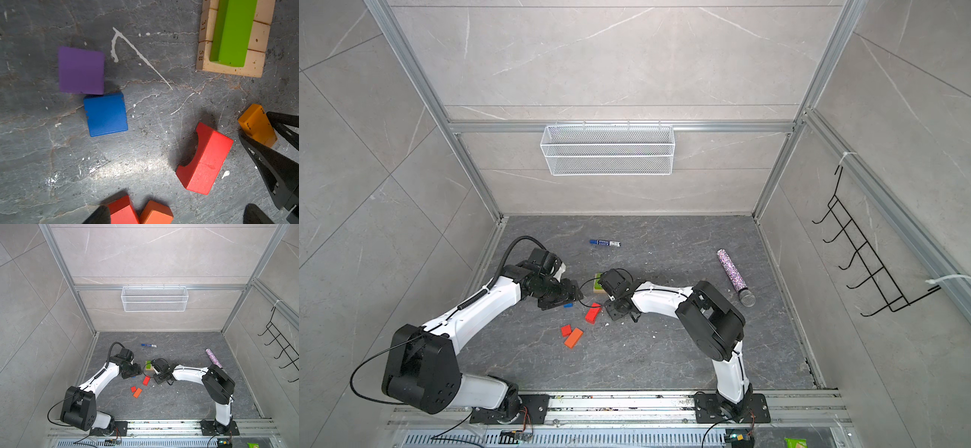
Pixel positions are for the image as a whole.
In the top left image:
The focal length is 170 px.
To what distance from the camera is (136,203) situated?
0.19 metres

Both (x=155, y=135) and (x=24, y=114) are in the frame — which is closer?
(x=24, y=114)

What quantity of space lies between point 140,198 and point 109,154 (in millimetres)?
59

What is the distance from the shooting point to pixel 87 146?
16.6cm

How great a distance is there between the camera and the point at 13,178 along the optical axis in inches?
6.23

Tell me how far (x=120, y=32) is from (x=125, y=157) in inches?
4.15

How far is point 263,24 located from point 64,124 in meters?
0.21

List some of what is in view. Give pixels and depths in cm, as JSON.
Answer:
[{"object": "green block", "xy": [233, 23], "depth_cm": 14.0}, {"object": "blue cube", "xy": [106, 115], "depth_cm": 14.8}, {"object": "small red block", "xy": [123, 219], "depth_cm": 17.3}, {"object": "purple cube", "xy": [81, 71], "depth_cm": 13.8}, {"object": "long red block", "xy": [207, 158], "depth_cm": 16.4}]

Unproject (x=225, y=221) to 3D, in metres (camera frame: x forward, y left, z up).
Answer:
(0.227, -0.106, -0.143)

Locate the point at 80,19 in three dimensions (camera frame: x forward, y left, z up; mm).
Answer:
(145, 51, 65)

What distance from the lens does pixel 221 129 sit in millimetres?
195

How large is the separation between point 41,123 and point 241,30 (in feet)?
0.59

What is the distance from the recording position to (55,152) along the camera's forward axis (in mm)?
161

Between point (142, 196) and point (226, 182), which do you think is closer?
point (142, 196)

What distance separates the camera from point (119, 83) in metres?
0.16

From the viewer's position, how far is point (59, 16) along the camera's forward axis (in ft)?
0.47

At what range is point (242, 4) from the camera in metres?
0.14

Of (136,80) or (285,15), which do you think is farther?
(285,15)
